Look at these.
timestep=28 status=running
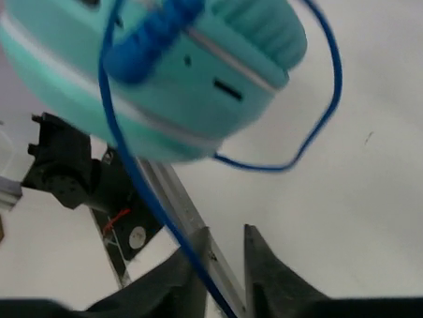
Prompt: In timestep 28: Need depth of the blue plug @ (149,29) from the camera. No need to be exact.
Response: 0.08 metres

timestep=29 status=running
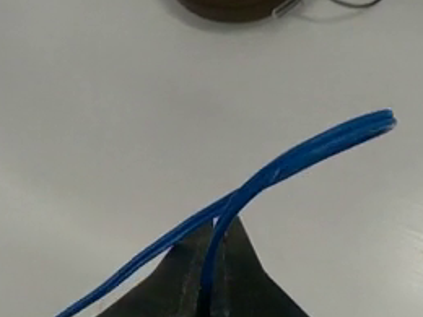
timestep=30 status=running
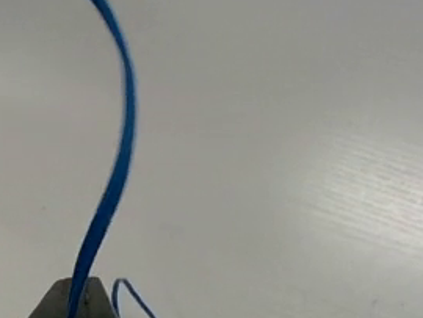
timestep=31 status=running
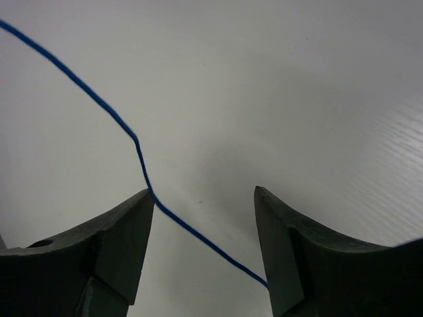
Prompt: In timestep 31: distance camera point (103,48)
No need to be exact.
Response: 0.27 metres

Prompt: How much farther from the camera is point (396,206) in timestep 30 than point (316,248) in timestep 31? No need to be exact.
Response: 0.29 metres

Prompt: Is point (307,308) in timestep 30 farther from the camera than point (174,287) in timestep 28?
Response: yes

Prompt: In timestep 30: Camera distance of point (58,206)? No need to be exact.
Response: 0.38 metres

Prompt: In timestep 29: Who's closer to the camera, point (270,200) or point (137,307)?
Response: point (137,307)

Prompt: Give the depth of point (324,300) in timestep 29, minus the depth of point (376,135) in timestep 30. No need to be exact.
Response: 0.06 metres

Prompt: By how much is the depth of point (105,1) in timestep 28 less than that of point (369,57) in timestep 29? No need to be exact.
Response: 0.40 metres

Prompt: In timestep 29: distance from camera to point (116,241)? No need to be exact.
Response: 0.47 metres

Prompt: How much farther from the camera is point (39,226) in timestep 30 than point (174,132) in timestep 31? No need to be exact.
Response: 0.16 metres

